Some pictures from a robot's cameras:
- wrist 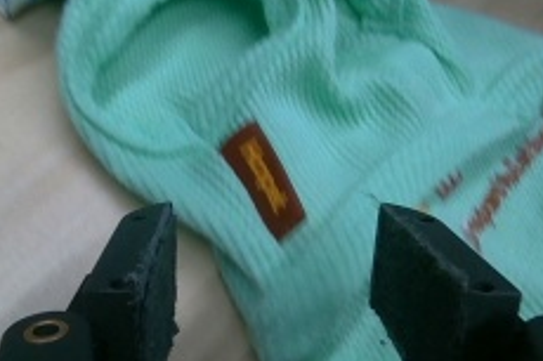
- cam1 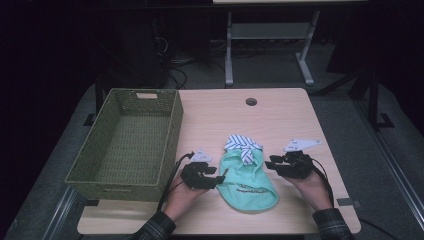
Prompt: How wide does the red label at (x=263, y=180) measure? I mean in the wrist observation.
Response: ~0.4 in

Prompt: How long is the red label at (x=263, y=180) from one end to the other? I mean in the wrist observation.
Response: ~1.2 in

